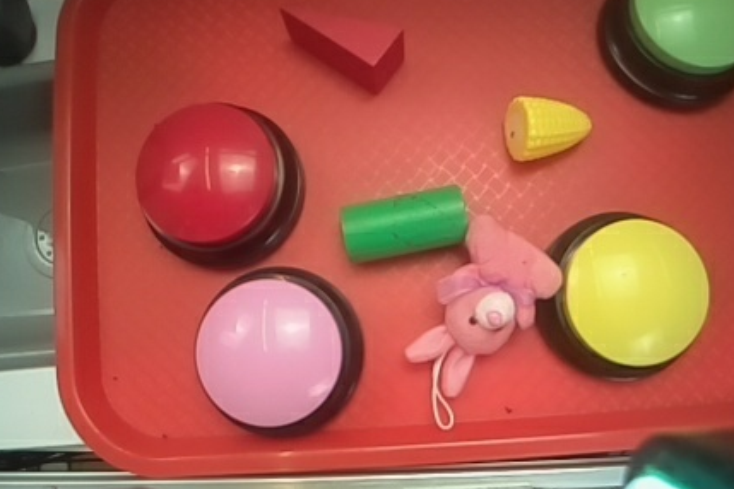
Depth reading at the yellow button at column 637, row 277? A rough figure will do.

276mm.

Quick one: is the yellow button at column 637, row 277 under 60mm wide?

Nope.

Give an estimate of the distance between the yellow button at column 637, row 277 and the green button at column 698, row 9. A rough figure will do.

145mm.

